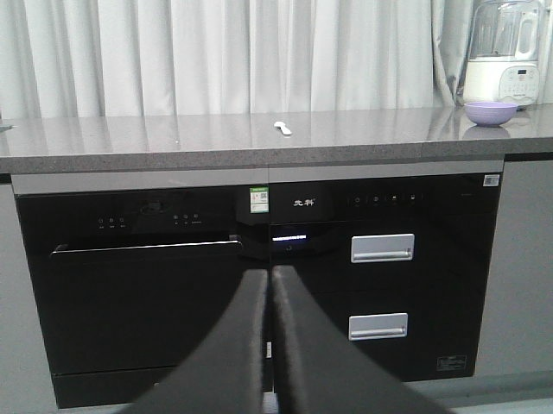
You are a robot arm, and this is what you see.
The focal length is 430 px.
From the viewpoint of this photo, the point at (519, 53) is 1.47 m away.
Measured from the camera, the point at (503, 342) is 1.25 m away.
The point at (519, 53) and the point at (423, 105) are 0.35 m apart.
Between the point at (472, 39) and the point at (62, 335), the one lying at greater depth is the point at (472, 39).
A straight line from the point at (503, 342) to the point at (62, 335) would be 1.21 m long.
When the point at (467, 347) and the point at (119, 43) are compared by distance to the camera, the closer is the point at (467, 347).
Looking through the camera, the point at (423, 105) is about 1.65 m away.
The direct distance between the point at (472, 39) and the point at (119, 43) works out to 1.27 m.
